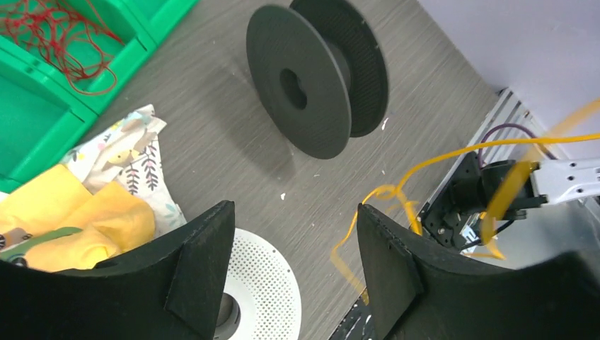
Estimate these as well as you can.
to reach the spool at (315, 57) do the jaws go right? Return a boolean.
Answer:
True
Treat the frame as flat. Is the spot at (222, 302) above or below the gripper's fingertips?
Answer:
In the frame, the spot at (222, 302) is below the gripper's fingertips.
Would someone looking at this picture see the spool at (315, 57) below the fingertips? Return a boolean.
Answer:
False.
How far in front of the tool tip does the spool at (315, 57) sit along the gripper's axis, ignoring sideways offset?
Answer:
20.7 centimetres along the approach axis.
